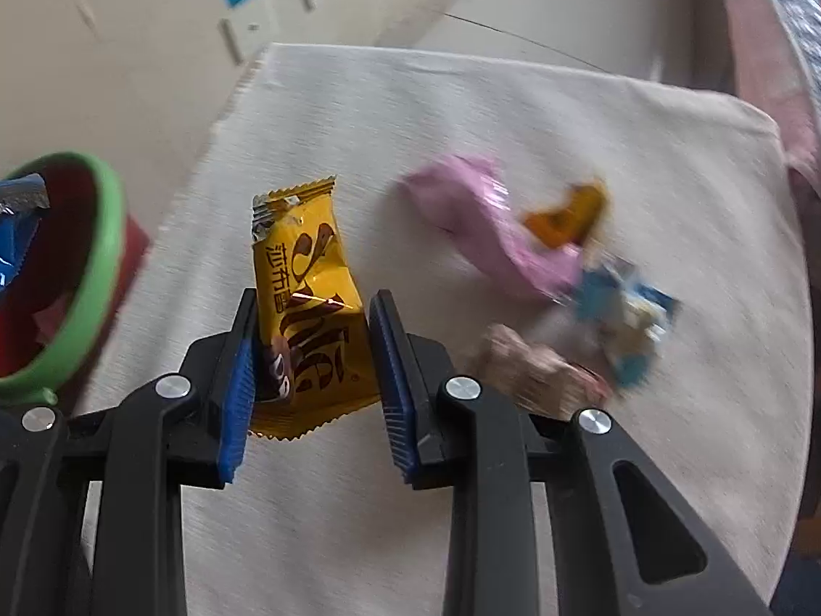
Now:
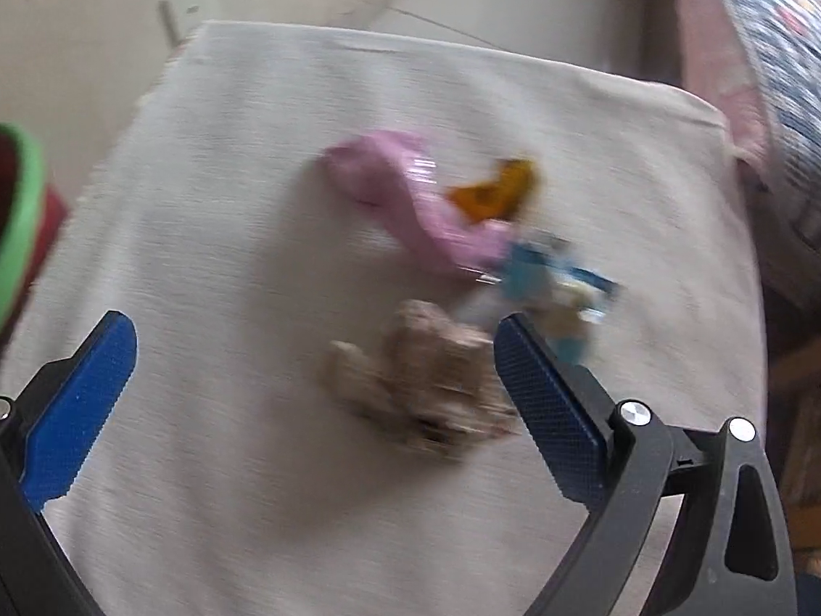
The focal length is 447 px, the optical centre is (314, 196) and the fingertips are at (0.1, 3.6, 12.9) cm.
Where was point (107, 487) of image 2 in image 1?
[197, 504]
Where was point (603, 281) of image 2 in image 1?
[666, 299]
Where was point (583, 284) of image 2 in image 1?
[648, 303]
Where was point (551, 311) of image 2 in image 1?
[621, 331]
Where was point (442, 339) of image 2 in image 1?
[525, 362]
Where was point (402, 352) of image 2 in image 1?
[487, 374]
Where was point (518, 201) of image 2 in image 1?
[589, 225]
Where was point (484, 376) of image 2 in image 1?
[563, 396]
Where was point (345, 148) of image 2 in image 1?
[423, 176]
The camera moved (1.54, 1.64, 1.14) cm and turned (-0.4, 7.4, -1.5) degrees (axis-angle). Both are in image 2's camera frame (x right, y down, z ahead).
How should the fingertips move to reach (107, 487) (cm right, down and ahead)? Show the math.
In image 1: (197, 504)
Lens distortion: too large to triangulate
Depth by eye ≈ 19.8 cm
Right of the camera ≈ -12.0 cm
Down from the camera ≈ 16.9 cm
From the fingertips = (right, down, depth) − fingertips = (-12.0, 16.9, 19.8) − (0.1, 3.6, 12.9) = (-12.1, 13.3, 6.9) cm
Between the fingers? no
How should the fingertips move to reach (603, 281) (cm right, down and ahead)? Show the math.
In image 1: (666, 299)
Lens distortion: too large to triangulate
Depth by eye ≈ 23.1 cm
Right of the camera ≈ 17.9 cm
Down from the camera ≈ 5.3 cm
From the fingertips = (right, down, depth) − fingertips = (17.9, 5.3, 23.1) − (0.1, 3.6, 12.9) = (17.8, 1.7, 10.2) cm
Between the fingers? no
